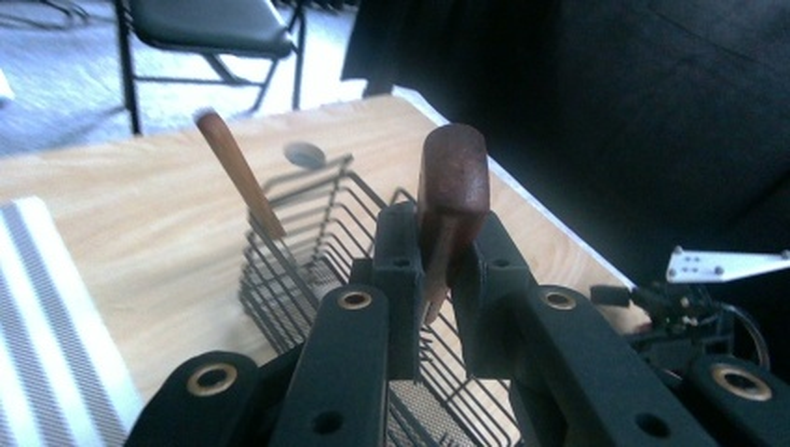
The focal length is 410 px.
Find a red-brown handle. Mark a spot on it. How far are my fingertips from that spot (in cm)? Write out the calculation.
Where the fingertips would meet: at (429, 250), depth: about 11.4 cm
Red-brown handle: at (453, 198), depth: about 7.7 cm
Forward = object depth - fingertip depth = 7.7 - 11.4 = -3.7 cm
Right of the fingertips: about 0.2 cm
Down from the fingertips: about -1.2 cm
Total distance = sqrt(forward^2 + right^2 + down^2) = sqrt((-3.7)^2 + 0.2^2 + (-1.2)^2) = 3.9 cm
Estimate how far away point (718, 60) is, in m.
0.959
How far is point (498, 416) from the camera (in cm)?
33.1
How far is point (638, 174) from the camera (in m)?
1.126
